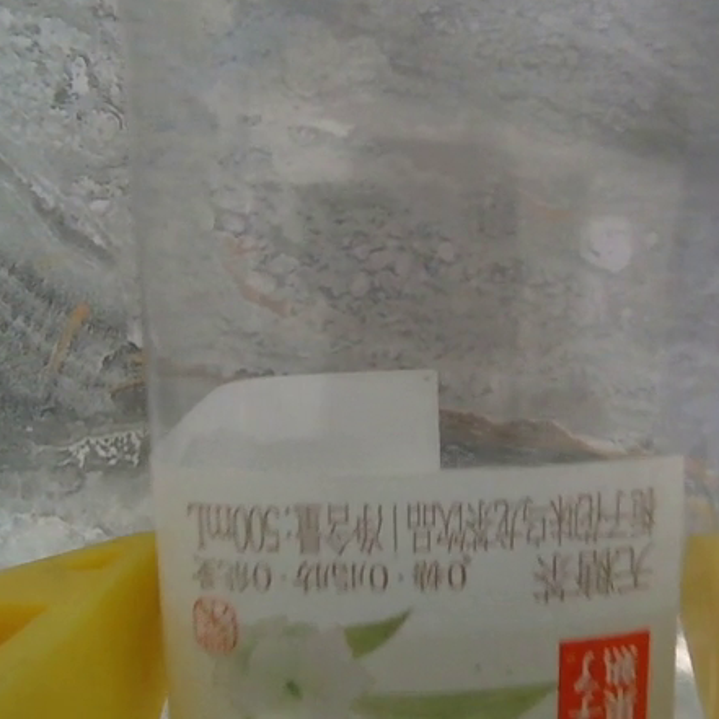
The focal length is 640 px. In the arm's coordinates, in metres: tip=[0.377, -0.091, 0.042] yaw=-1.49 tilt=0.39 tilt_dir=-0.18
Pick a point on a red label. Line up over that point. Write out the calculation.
Red label: at (602, 679)
Spot straight below the gripper: (432, 569)
Offset right in the picture ~ 0.018 m
Offset up in the picture ~ -0.003 m
Picture right, in the arm's axes = (cos(yaw), sin(yaw)) = (cos(-1.49), sin(-1.49)) = (0.081, -0.997)
Picture up, in the arm's axes = (-sin(yaw), cos(yaw)) = (0.997, 0.081)
Move = offset right * picture right + offset up * picture up = 0.018 * (0.081, -0.997) + (-0.003) * (0.997, 0.081) = (-0.002, -0.018) m
New position = tip + move = (0.377, -0.091) + (-0.002, -0.018) = (0.375, -0.109) m
Distance to move = sqrt((-0.002)**2 + (-0.018)**2) = 0.018 m
Lined up to begin with (within 0.02 m)? 0.018 < 0.02, so yes
